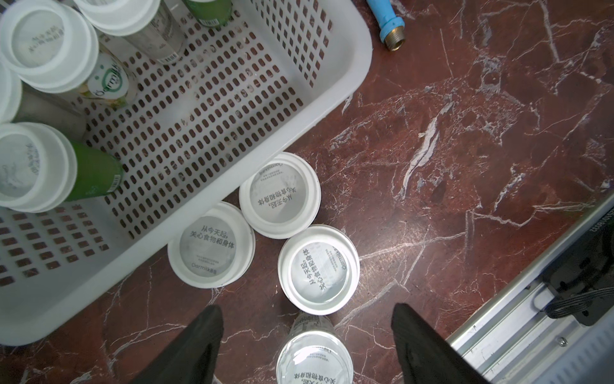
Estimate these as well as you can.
[request] For this image, determine the depth of point (x=429, y=28).
A: 27cm B: 18cm
[reply] A
[request] Let me know the depth of point (x=130, y=214).
A: 13cm B: 25cm
[reply] B
[request] Distance of point (x=547, y=346) from the lens?
A: 53cm B: 110cm C: 25cm D: 12cm
[reply] C
[request] Would you say point (x=358, y=193) lies more than 36cm from where the camera is?
A: Yes B: No
[reply] B
[request] What's the distance between point (x=429, y=28) and point (x=77, y=206)?
A: 86cm B: 46cm C: 161cm D: 302cm
[reply] B
[request] how far point (x=547, y=346) from point (x=365, y=346)
A: 43cm B: 21cm C: 11cm
[reply] B
[request] Along the viewing direction, how far away is point (x=518, y=202)?
A: 7cm B: 26cm C: 4cm D: 14cm
[reply] B
[request] Work out how far point (x=130, y=214) is from point (x=358, y=193).
A: 17cm B: 27cm C: 11cm D: 43cm
[reply] B
